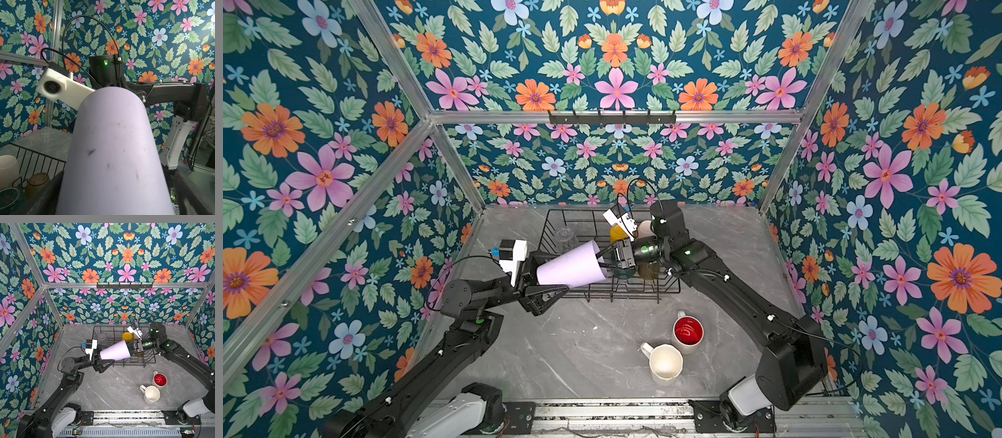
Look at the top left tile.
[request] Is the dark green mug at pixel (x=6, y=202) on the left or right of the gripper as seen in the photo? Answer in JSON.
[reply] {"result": "left"}
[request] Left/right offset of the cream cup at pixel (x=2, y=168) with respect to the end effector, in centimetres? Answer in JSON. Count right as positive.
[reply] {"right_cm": -32}
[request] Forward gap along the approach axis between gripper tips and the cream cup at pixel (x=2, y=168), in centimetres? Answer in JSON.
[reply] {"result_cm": 16}
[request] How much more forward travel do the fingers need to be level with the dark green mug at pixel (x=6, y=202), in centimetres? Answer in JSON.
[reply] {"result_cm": 8}
